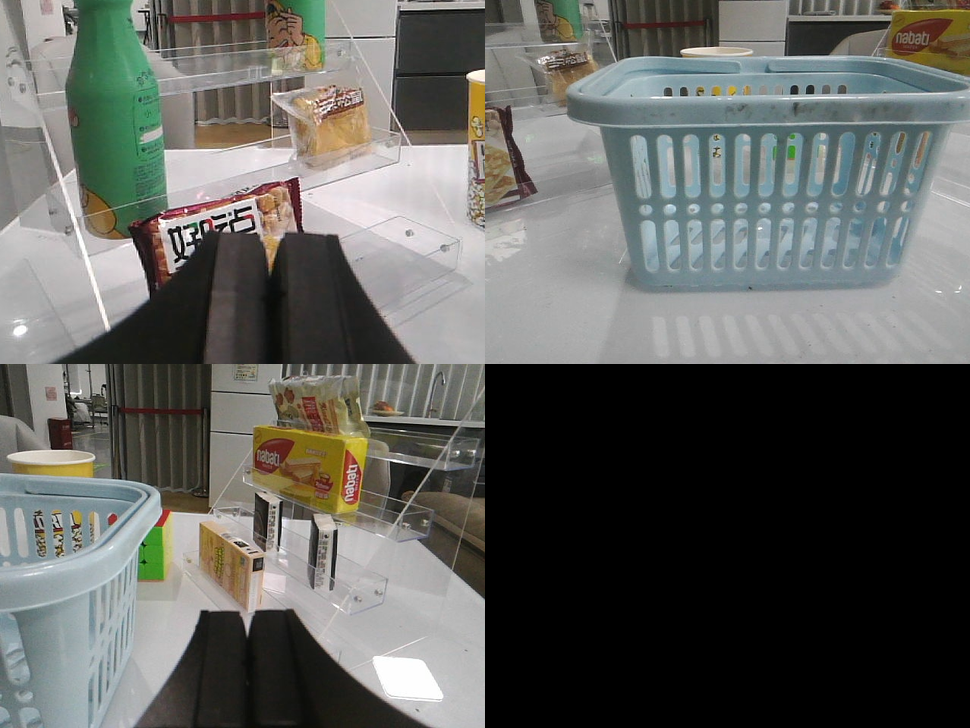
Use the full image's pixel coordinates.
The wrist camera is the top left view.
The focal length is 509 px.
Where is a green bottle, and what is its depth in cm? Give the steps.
Position in the image: (114, 104)
Endpoints: (66, 96), (157, 85)
Apparent size = √((157 − 66)² + (96 − 85)²) = 92 px
Physical size ≈ 6.4 cm
Depth = focal length × physical size ÷ apparent size = 509 × 6.4 ÷ 92 = 35.4 cm
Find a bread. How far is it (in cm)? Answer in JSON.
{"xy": [329, 120], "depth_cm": 49.7}
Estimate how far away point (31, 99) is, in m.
0.394
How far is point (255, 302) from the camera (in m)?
0.089
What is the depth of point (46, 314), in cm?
46.9
